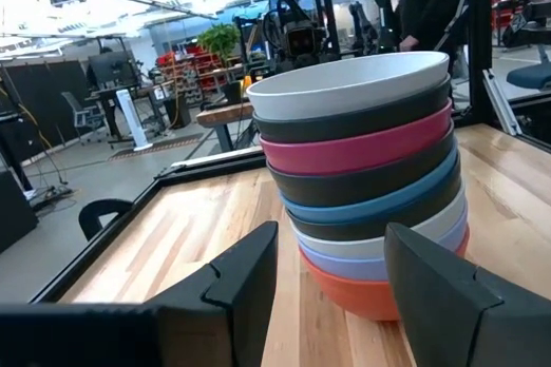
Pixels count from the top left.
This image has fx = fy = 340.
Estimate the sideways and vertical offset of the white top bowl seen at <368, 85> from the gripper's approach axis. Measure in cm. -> It's 2cm to the right and 4cm up.
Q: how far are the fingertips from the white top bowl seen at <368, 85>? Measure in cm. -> Distance is 11cm.
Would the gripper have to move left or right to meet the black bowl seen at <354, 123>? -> I'm going with right.
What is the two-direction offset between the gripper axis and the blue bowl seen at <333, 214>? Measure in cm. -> Move the gripper 1cm to the right and 5cm down.
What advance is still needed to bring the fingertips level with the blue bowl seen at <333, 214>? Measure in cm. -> Still 12cm.
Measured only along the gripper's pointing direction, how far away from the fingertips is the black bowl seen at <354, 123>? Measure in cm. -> Still 11cm.
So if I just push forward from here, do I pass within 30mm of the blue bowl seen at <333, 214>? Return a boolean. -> false
